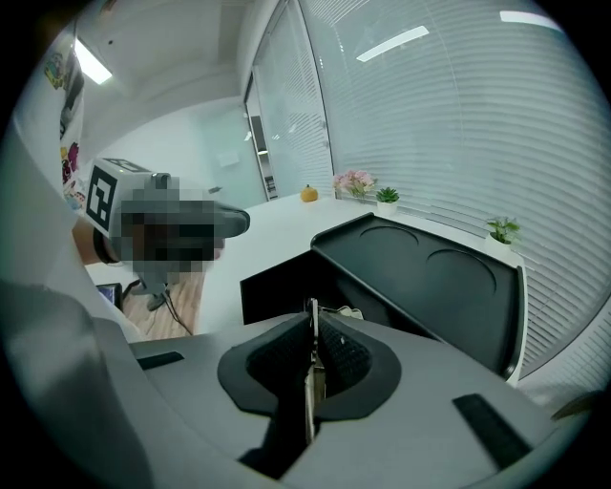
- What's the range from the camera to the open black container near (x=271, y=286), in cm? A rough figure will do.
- ~20 centimeters
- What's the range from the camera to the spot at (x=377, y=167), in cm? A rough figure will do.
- ~46 centimeters
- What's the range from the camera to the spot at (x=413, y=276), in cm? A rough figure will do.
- ~13 centimeters
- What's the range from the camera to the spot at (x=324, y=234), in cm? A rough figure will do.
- ~22 centimeters
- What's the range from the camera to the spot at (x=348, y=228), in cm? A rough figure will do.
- ~23 centimeters
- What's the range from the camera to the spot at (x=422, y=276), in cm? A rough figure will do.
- ~13 centimeters
